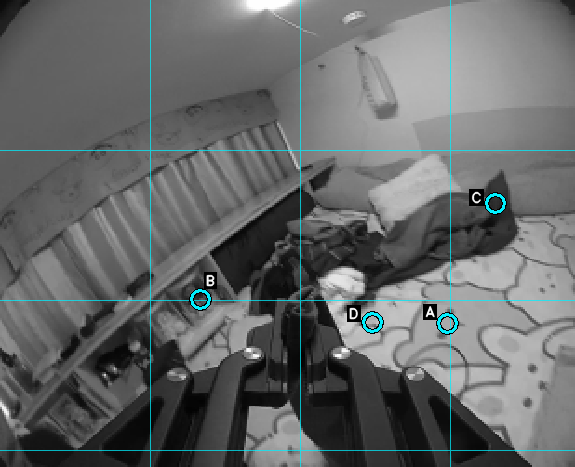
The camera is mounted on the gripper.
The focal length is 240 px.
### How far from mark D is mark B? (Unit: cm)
67.4 cm

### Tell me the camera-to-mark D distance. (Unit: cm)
63.9 cm from the camera.

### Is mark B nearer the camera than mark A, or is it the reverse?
It's mark A.

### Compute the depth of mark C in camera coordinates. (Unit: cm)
About 66.4 cm.

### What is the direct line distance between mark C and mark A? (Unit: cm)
I'd say 54.9 cm.

